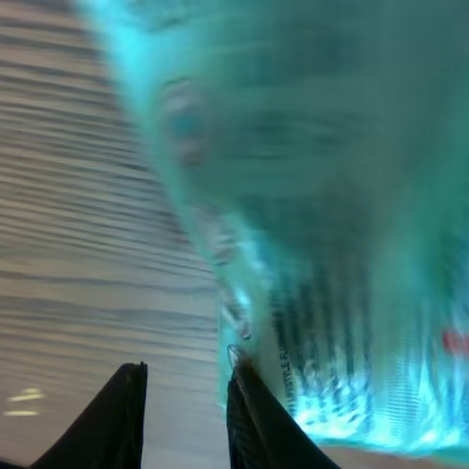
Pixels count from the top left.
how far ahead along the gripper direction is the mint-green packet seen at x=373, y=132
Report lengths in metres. approx. 0.008 metres
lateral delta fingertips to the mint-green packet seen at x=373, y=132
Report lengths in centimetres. 3.5 centimetres to the right
